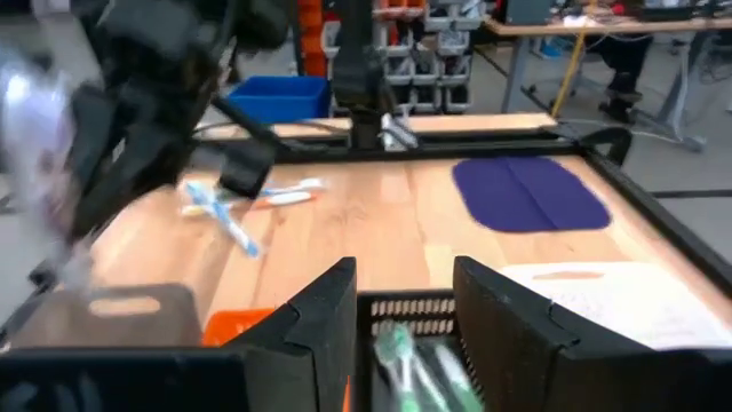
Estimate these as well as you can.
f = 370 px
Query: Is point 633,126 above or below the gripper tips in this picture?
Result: above
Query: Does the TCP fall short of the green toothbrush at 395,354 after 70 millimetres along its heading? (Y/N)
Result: Y
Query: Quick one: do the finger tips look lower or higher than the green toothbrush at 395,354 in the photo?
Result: higher
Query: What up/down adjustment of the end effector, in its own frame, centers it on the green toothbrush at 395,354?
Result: 166 millimetres down
